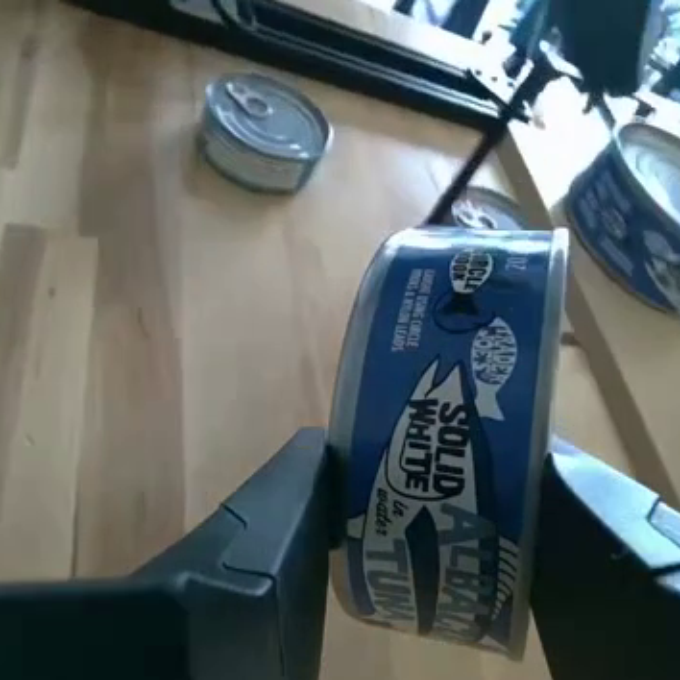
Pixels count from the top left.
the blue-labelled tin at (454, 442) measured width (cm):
3
